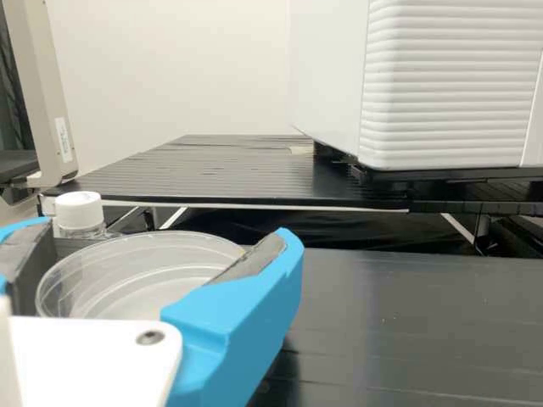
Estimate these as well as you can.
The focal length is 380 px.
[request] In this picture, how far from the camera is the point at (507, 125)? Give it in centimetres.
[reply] 30.7 centimetres
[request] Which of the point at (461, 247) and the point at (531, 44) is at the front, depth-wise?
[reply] The point at (531, 44)
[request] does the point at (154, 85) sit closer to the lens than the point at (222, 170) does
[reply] No
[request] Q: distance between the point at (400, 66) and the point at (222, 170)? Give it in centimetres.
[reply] 29.6 centimetres
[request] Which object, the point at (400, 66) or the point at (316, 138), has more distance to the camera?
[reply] The point at (316, 138)
